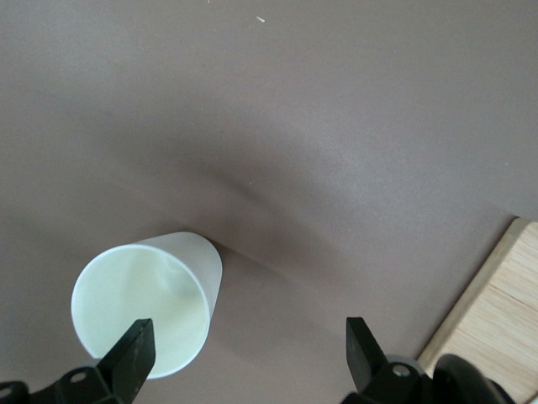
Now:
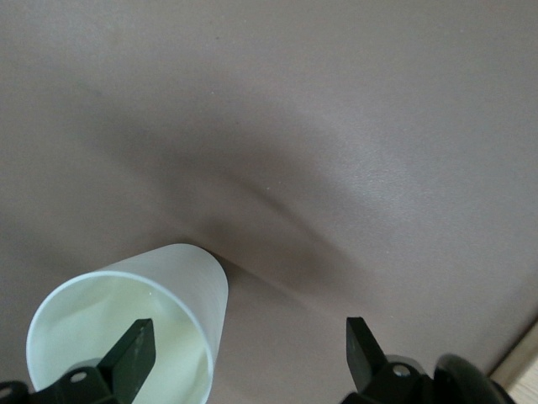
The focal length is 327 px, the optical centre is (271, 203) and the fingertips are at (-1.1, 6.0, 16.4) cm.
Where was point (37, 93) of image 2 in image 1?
[60, 116]
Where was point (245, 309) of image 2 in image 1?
[238, 284]
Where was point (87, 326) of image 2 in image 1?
[111, 297]
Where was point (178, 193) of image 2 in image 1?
[178, 191]
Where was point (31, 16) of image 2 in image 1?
[54, 55]
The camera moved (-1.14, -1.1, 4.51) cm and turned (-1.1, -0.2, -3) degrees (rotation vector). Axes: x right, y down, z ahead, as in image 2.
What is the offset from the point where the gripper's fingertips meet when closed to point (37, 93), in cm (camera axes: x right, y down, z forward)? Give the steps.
In image 1: (60, 116)
Lens distortion: small
Corrected for the turn = (60, 116) rotated by (1.1, 0.2, 3) degrees = (65, 98)
Disparity in x = 65 − 37 = 28 px
Pixels from centre = 65 − 271 = -206 px
Depth = (focal length × move right − pixels from centre × move ahead) / disparity = (327 × (-1.14) − (-206) × 4.51) / 28 = (-372.78 − (-929.06)) / 28 = 556.28 / 28 = 19.9 cm
Right of the camera ≈ -14.4 cm
Down from the camera ≈ -6.8 cm
Offset = (right, down, depth) − fingertips = (-14.4, -6.8, 19.9) − (-1.1, 6.0, 16.4) = (-13.3, -12.8, 3.5) cm
Would closing now pinch that exact spot? no
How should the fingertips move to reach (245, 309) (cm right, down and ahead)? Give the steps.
In image 1: (238, 284)
Lens distortion: small
Corrected for the turn = (238, 284) rotated by (1.1, 0.2, 3) degrees = (235, 276)
Disparity in y = 276 − 309 = -33 px
Pixels from centre = 276 − 203 = 73 px
Depth = (focal length × move down − pixels from centre × move ahead) / disparity = (327 × (-1.1) − 73 × 4.51) / (-33) = (-359.7 − 329.23) / (-33) = -688.93 / (-33) = 20.9 cm
Right of the camera = (x − centre x) × depth / focal length = (245 − 271) × 20.9 / 327 = -1.7 cm
Down from the camera = (y − centre y) × depth / focal length = (309 − 203) × 20.9 / 327 = 6.8 cm
Offset = (right, down, depth) − fingertips = (-1.7, 6.8, 20.9) − (-1.1, 6.0, 16.4) = (-0.6, 0.8, 4.5) cm
Would closing now pinch that exact spot? no
